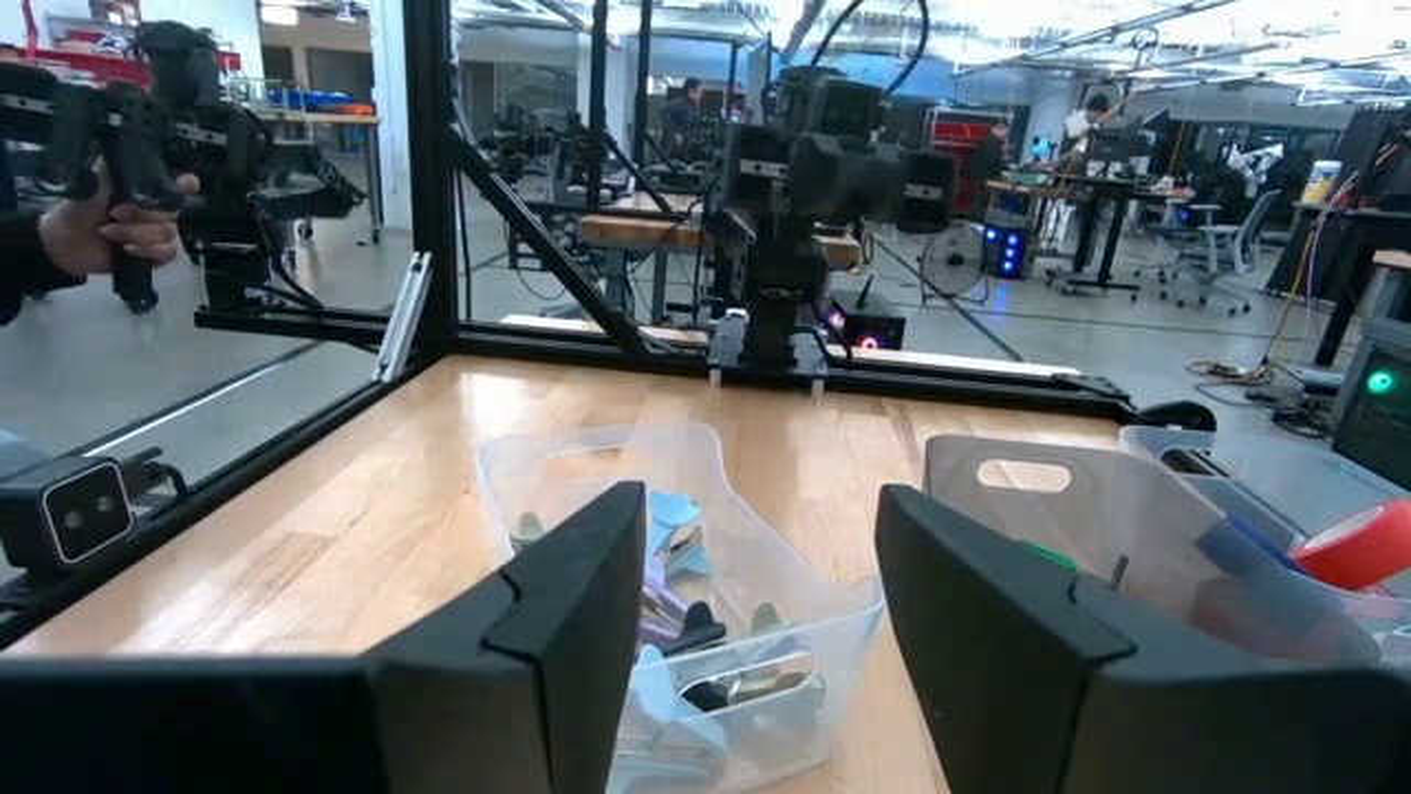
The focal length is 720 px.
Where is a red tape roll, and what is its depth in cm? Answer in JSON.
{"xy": [1354, 554], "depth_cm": 42.3}
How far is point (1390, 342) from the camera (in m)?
2.82
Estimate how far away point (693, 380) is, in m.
0.75
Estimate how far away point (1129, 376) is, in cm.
317.1
